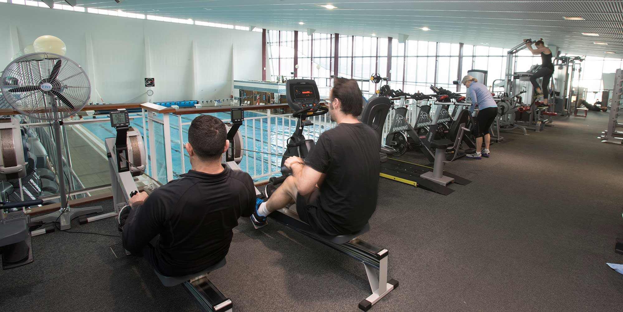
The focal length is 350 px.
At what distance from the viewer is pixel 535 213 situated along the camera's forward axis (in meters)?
3.63

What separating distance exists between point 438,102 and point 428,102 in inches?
97.2

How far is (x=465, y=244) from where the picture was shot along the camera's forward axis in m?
2.93

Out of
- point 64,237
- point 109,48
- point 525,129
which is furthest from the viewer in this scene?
point 109,48

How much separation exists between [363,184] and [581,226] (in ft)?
8.81

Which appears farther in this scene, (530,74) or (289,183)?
(530,74)

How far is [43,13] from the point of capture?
14.4 meters

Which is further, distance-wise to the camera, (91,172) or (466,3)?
(91,172)

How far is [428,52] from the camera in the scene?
1702cm

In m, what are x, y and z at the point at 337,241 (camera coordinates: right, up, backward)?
(0.16, -0.52, -2.13)

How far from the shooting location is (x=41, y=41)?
18.3 ft

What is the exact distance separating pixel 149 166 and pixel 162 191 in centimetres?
397

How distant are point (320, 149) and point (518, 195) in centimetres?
336

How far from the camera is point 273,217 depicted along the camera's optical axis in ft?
9.15

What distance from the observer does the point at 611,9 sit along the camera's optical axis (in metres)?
3.86

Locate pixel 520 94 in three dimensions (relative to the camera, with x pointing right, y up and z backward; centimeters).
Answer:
(667, 195, -1110)

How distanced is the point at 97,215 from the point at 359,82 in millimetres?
16872

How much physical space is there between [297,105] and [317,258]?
1540 mm

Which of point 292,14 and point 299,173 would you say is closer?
point 299,173

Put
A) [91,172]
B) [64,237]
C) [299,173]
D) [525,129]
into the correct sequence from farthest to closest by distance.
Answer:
[525,129], [91,172], [64,237], [299,173]

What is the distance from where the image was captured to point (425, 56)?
17156 millimetres

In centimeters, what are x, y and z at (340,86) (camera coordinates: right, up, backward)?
(17, 41, -208)

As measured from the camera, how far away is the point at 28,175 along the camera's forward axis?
13.9 feet
